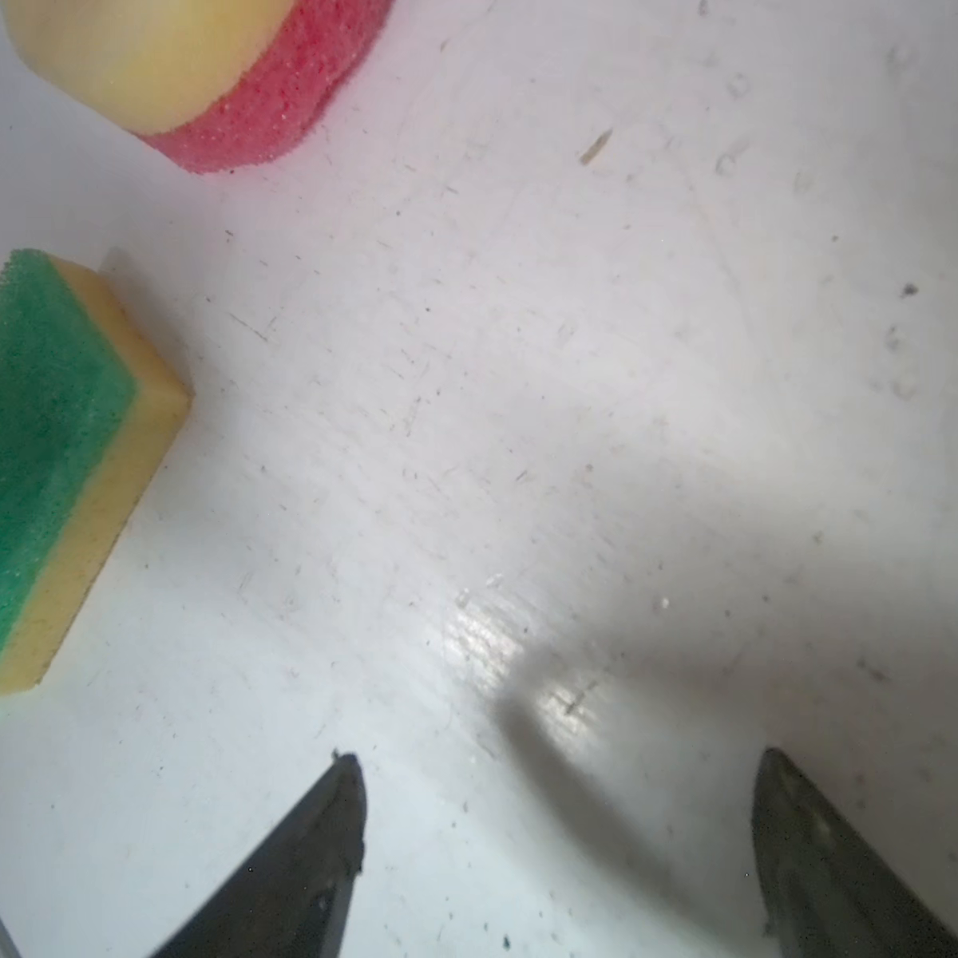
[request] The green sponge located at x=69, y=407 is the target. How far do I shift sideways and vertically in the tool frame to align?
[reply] To center the green sponge located at x=69, y=407 on the tool axis, the gripper moves 13.3 cm to the left and 3.6 cm up.
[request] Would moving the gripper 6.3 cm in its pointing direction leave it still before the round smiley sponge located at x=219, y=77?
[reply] Yes
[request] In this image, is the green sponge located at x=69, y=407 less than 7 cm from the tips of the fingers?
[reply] No
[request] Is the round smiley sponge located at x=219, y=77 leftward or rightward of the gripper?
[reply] In the photo, the round smiley sponge located at x=219, y=77 is found to the left of the gripper.
